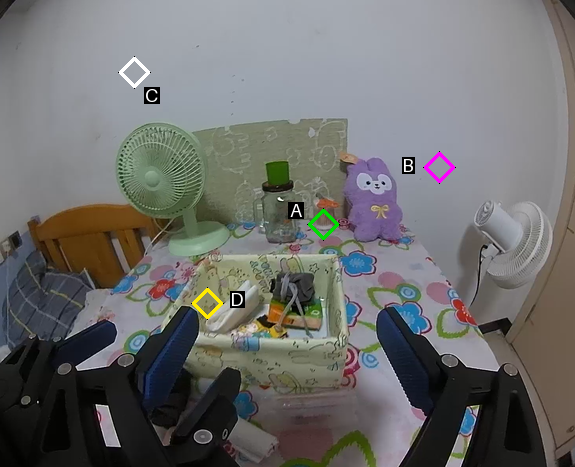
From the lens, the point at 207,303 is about 12.6 inches away.
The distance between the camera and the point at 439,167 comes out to 23.8 inches.
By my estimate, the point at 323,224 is 24.5 inches from the camera.
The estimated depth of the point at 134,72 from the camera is 19.9 inches.
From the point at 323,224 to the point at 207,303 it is 15.2 inches.
